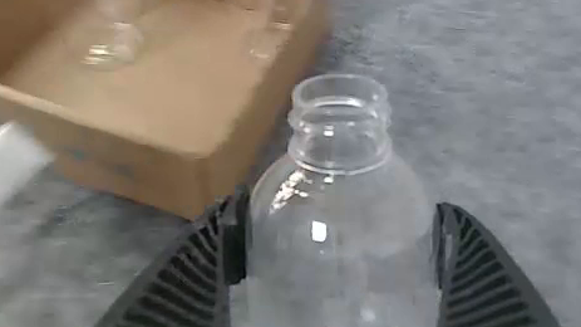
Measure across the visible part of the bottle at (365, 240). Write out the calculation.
True span ≈ 3.9 cm
Edge pixels: (251, 240), (432, 240)
Span in pixels = 432 − 251 = 181 px
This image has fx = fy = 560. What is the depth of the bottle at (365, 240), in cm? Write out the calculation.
Depth = focal length × true span / span in pixels = 560 × 3.9 / 181 = 12.1 cm
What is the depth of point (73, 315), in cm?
28.0
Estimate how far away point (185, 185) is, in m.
0.288
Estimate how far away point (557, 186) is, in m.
0.346
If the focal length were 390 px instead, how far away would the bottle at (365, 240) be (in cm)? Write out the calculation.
Depth = focal length × true span / span in pixels = 390 × 3.9 / 181 = 8.4 cm
